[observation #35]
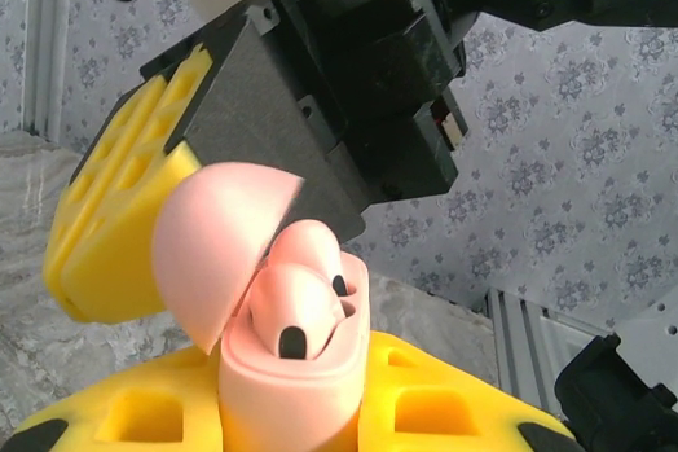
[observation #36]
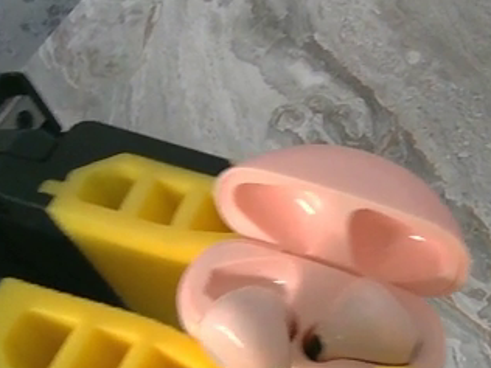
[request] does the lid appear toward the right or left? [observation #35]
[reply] left
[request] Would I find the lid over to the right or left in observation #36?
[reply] right
